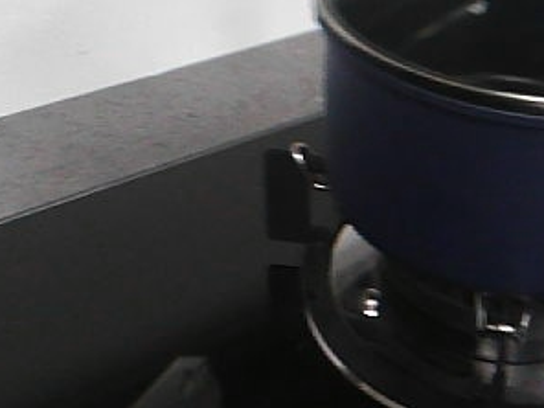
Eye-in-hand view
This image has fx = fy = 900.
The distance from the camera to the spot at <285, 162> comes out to 39 centimeters.
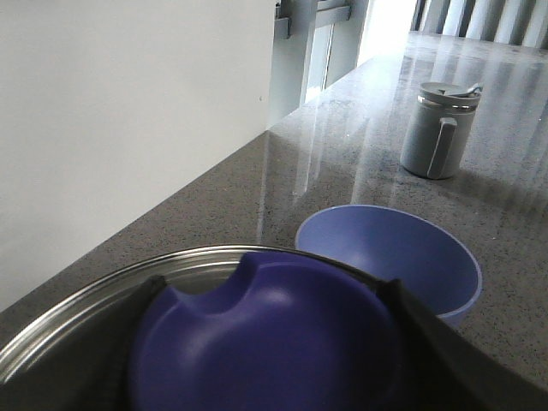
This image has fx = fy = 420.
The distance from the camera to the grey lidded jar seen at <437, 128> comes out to 58 centimeters.
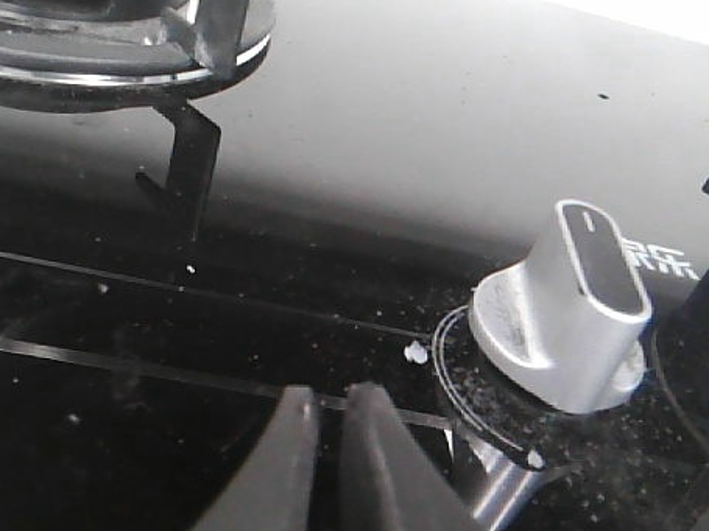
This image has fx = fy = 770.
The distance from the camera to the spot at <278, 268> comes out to 20 centimeters.
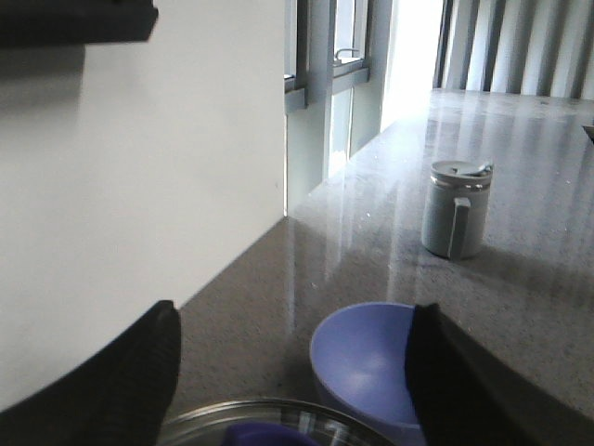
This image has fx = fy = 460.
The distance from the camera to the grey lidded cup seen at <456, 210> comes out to 62 centimeters.
